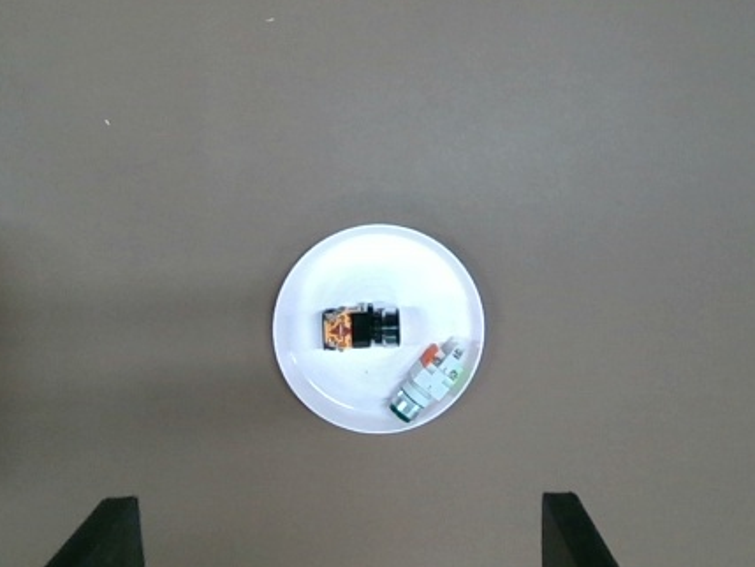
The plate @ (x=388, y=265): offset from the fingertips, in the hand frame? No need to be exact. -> Right 17 millimetres, up 4 millimetres and forward 446 millimetres
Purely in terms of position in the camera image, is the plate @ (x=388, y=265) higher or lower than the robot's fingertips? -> Higher
